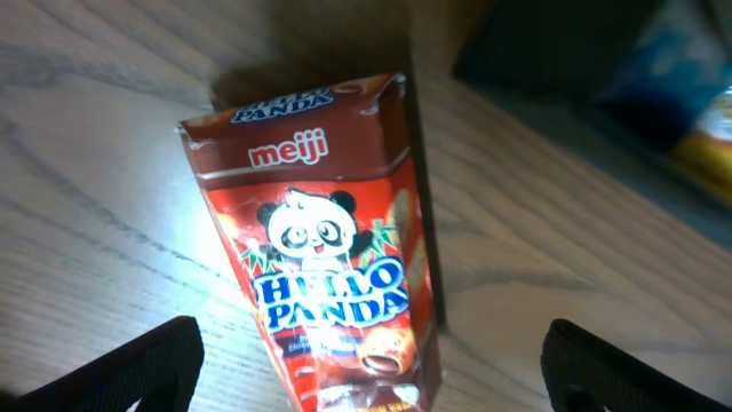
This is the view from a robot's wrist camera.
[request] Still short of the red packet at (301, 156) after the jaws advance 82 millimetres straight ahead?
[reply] no
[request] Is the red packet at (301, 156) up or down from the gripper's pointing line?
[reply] Go up.
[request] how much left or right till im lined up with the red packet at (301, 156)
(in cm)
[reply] 2.0 centimetres left, approximately.
